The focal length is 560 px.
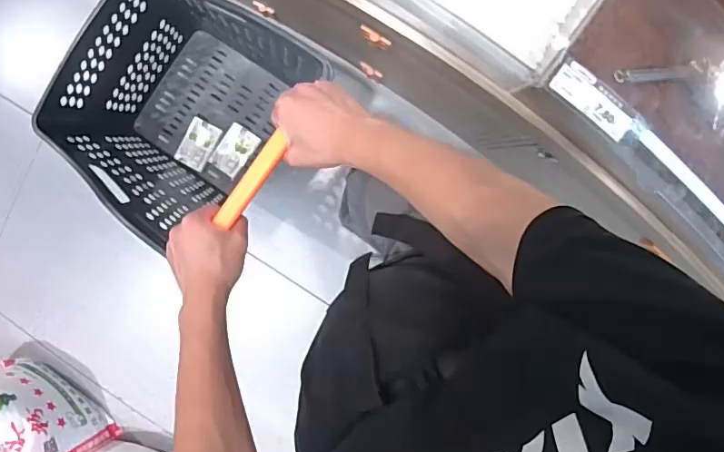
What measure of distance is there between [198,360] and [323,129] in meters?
0.255

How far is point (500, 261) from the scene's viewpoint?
39.8 centimetres

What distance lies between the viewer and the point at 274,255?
55.55 inches

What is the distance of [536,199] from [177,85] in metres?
1.181

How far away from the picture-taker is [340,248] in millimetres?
1455

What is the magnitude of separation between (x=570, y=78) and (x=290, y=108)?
0.989 feet

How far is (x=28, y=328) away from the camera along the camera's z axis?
150.4cm

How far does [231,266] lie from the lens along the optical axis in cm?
57.1

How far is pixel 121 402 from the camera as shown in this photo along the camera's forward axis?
148.9cm

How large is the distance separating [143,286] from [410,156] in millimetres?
1218

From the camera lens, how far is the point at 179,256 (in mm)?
568

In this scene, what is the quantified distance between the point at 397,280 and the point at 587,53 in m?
0.322

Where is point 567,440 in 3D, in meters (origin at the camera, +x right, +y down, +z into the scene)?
(0.111, 0.108, 0.263)

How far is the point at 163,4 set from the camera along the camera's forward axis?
1092mm

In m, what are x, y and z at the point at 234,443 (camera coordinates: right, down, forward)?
(-0.108, 0.187, 0.447)

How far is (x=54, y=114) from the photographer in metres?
0.944

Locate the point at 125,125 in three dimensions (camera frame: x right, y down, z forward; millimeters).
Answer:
(-565, -258, 1263)
